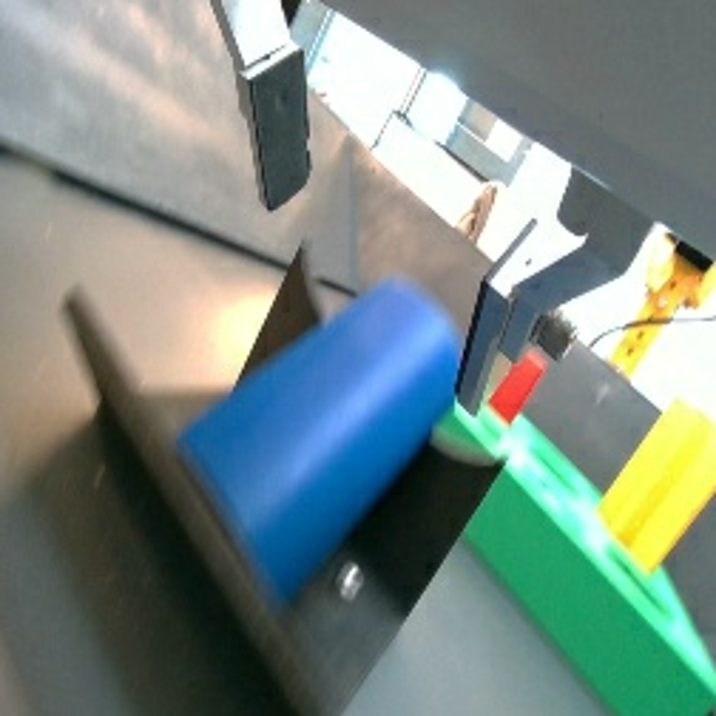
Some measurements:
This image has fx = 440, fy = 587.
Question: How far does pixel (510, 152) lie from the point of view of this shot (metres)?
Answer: 3.516 m

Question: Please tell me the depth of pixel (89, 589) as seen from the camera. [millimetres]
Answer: 118 mm

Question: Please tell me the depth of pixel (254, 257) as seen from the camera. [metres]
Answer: 0.453 m

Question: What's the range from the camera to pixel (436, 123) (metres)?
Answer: 3.815 m

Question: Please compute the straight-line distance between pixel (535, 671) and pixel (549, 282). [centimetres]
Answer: 20.9 cm

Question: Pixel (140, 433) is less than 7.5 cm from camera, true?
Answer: no

